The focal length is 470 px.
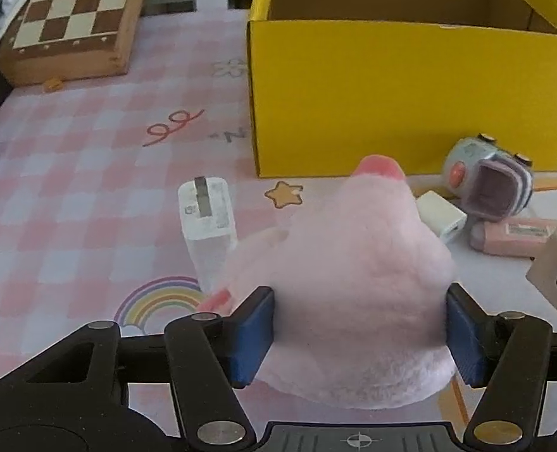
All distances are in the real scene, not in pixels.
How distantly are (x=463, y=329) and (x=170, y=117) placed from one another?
13.24 inches

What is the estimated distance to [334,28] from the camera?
9.77 inches

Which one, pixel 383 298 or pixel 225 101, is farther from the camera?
pixel 225 101

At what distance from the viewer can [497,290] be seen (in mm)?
259

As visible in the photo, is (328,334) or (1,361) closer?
(328,334)

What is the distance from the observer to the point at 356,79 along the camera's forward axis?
0.273 m

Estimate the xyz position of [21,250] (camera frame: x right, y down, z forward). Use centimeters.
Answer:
(-18.1, 2.0, 29.6)

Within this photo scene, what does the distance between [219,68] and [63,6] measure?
19.1 cm

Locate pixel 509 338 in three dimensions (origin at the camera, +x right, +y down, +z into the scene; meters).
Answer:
(0.050, 0.026, 0.094)

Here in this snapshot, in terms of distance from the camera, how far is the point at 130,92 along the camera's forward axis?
425mm

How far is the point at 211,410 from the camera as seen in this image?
0.233ft

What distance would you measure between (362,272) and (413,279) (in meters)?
0.015

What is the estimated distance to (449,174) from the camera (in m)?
0.288

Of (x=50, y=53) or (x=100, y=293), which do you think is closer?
(x=100, y=293)

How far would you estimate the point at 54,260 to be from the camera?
0.291 m

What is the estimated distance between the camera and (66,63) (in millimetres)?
422

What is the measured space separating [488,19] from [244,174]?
1.035ft
